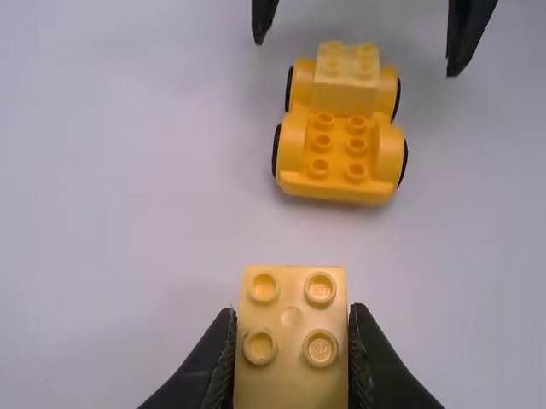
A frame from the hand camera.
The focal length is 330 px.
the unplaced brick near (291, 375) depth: 8 cm
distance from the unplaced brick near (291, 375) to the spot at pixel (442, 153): 15 cm
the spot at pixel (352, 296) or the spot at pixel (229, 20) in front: The spot at pixel (352, 296)
